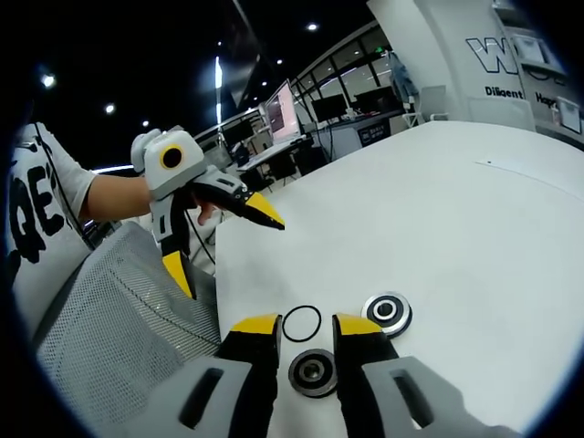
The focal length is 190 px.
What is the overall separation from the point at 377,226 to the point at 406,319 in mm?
162

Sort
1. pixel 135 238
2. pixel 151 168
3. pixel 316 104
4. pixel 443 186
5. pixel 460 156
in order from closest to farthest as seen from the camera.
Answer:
pixel 151 168 → pixel 135 238 → pixel 443 186 → pixel 460 156 → pixel 316 104

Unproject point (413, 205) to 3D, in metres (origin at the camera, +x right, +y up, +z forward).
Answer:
(0.181, 0.029, 0.269)

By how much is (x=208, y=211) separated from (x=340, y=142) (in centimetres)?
224.7

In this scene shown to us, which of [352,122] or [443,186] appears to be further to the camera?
[352,122]

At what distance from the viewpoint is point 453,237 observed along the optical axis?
0.18m

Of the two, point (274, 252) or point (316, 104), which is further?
point (316, 104)

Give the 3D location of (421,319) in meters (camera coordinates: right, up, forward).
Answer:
(0.105, -0.083, 0.128)

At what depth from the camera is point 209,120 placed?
12.872 ft

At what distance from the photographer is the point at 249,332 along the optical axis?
0.271 feet

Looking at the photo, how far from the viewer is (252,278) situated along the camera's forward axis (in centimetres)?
27.5

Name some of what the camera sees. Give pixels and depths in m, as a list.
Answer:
- wheel (312, 372): 0.113 m

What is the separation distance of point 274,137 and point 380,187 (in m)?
0.69

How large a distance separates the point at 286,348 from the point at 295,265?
12.2 centimetres

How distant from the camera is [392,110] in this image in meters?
1.86

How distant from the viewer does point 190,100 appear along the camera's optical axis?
9.463 ft

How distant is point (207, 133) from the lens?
158.39 inches

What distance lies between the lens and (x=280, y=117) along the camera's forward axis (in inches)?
29.70
